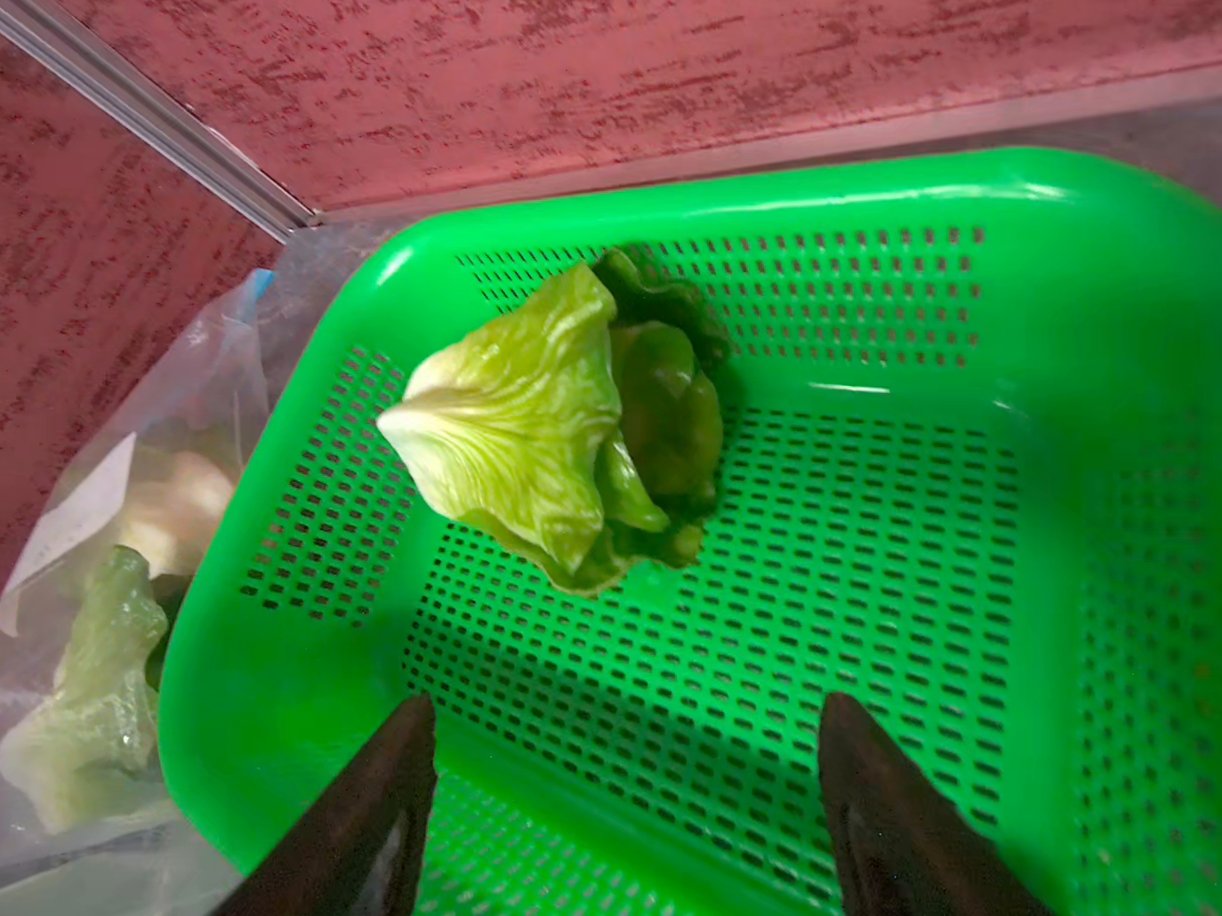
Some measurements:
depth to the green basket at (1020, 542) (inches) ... 8.7
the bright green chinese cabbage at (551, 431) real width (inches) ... 5.6
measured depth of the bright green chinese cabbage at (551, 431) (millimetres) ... 222
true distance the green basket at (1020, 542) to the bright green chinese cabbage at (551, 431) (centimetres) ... 17.7
